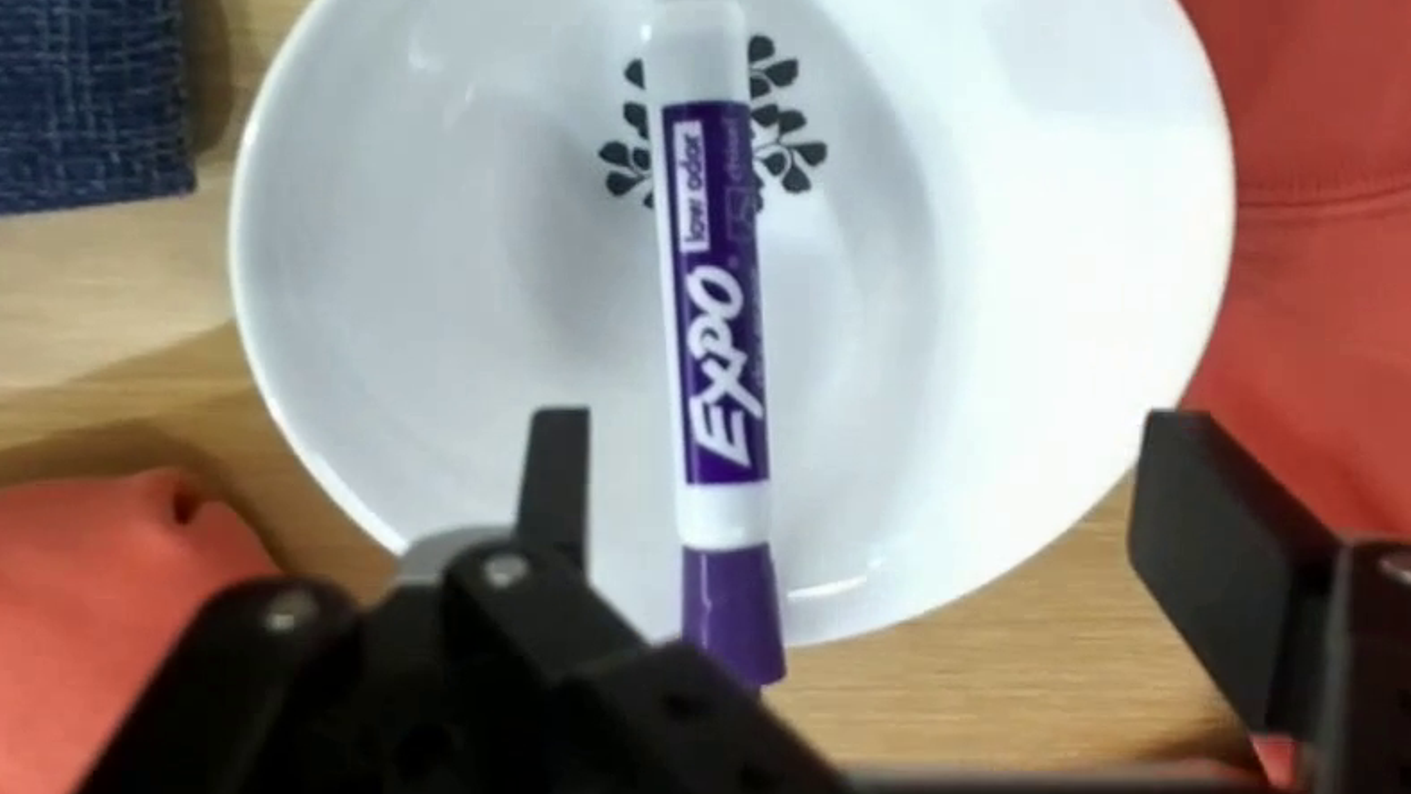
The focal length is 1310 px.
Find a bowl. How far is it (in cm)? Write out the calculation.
Pixel: (1057, 165)
Edge pixels: (278, 54), (1196, 363)
Apparent span = √((1196 - 278)² + (363 - 54)²) = 969 px
Real span ≈ 14.3 cm
Depth = focal length × real span / apparent span = 1310 × 14.3 / 969 = 19.3 cm
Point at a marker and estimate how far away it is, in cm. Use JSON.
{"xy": [717, 293], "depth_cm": 22.0}
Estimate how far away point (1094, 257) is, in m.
0.213
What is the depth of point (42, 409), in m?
0.288
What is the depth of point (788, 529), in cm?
25.4
